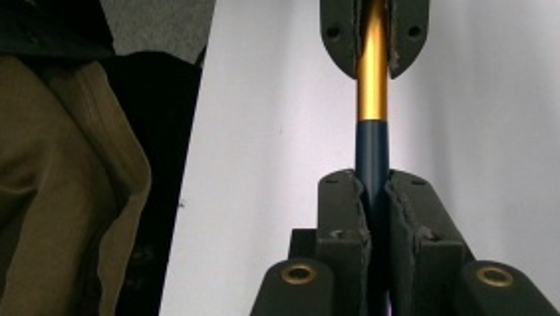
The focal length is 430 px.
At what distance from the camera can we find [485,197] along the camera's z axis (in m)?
0.187

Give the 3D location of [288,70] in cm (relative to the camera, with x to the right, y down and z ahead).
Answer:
(0.5, -4.7, 23.6)

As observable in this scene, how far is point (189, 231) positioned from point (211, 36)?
0.117 metres

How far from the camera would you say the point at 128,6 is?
3.619 feet

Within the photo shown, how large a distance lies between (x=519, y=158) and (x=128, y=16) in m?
1.065

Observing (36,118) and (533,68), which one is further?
(36,118)

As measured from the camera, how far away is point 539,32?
0.748 ft

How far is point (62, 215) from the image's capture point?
287 millimetres

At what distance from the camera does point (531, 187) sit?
7.33 inches

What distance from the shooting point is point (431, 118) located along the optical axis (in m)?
0.211

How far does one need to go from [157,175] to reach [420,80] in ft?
0.651

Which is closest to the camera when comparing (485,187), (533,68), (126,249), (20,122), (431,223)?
(431,223)

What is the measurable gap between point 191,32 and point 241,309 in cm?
94.2

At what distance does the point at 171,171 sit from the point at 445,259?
0.916ft

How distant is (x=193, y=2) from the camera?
1076 mm

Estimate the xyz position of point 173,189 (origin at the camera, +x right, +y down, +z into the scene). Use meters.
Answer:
(-0.076, 0.023, 0.321)

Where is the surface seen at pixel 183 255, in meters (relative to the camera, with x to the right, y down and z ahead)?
(-0.042, 0.043, 0.194)

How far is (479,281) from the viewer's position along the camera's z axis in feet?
0.199

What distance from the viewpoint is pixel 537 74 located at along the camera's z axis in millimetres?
215

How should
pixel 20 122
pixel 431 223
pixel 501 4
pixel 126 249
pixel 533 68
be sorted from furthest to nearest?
pixel 20 122 > pixel 126 249 > pixel 501 4 > pixel 533 68 > pixel 431 223

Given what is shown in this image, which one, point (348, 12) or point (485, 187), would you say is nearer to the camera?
point (348, 12)

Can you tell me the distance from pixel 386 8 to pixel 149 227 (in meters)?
0.274

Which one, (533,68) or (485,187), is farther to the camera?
(533,68)
